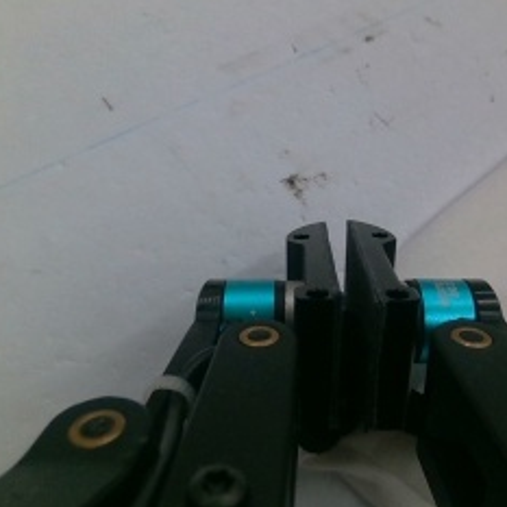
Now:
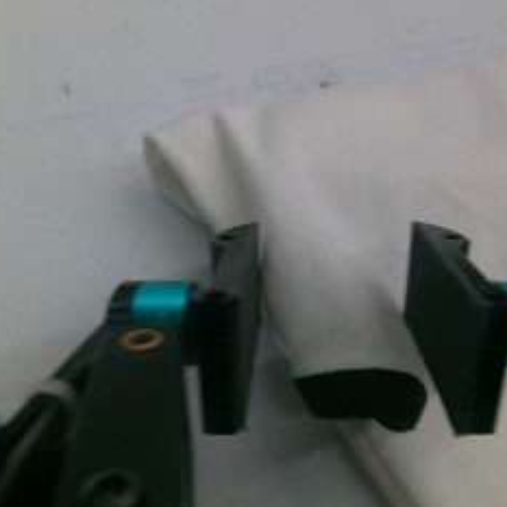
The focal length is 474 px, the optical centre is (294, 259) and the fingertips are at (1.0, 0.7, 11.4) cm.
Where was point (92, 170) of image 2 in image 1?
[161, 191]
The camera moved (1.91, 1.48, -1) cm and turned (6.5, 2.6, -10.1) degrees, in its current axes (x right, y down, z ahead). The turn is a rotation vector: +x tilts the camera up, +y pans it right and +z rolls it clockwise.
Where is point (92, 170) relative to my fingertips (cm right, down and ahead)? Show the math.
In image 1: (161, 191)
Lens distortion: small
Corrected for the turn = (161, 191) rotated by (-6.5, -2.6, 10.1) degrees = (149, 220)
Parallax in x = 149 - 92 = 57 px
Pixels from centre = 149 - 294 = -145 px
Depth = (focal length * move right - pixels from centre * move ahead) / parallax = (474 * 1.91 - (-145) * (-1)) / 57 = (905.34 - 145) / 57 = 760.34 / 57 = 13.3 cm
Right of the camera = (x - centre x) * depth / focal length = (92 - 294) * 13.3 / 474 = -5.7 cm
Down from the camera = (y - centre y) * depth / focal length = (170 - 259) * 13.3 / 474 = -2.5 cm
From the fingertips = (right, down, depth) - fingertips = (-5.7, -2.5, 13.3) - (1.0, 0.7, 11.4) = (-6.7, -3.2, 1.9) cm
Is that point where the fingertips would close? no
